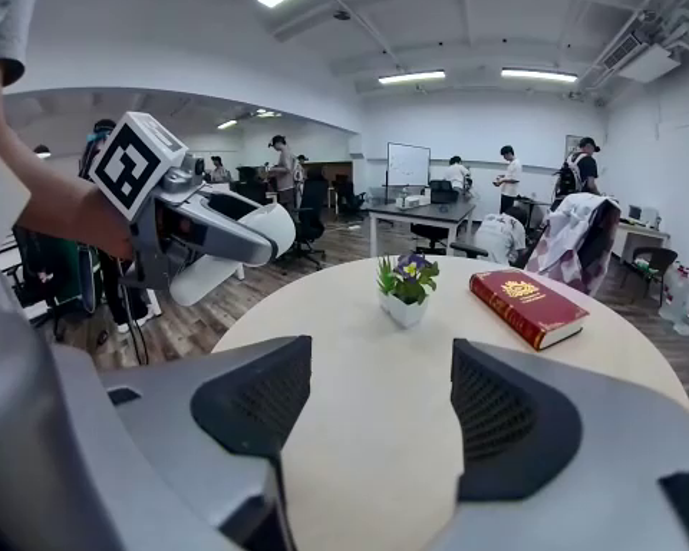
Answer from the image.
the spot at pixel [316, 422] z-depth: 1.0ft
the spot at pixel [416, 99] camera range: 12.6ft
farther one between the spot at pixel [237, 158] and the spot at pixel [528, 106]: the spot at pixel [237, 158]
